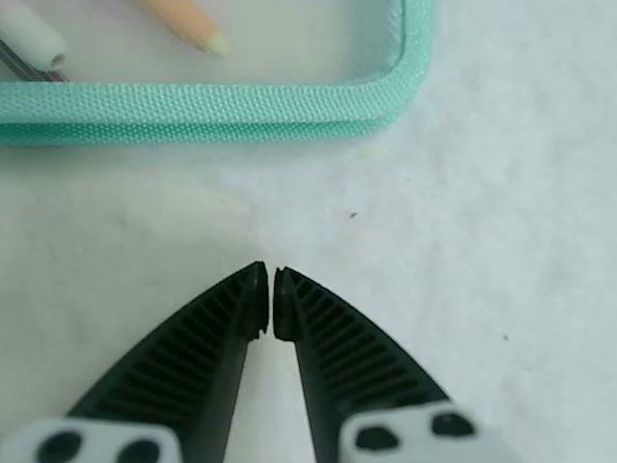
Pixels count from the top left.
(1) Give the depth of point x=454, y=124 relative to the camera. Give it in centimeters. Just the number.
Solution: 17.1
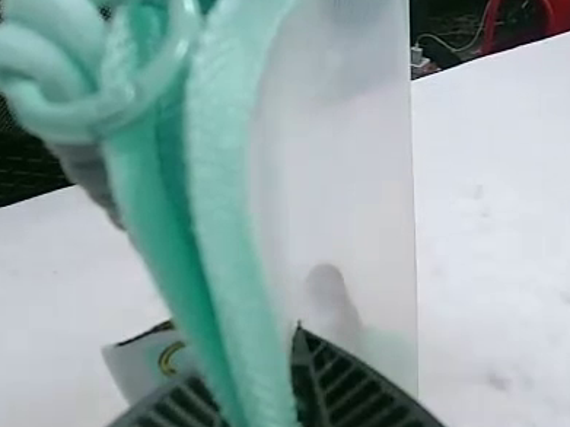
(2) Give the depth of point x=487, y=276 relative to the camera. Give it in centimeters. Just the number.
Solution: 32.8
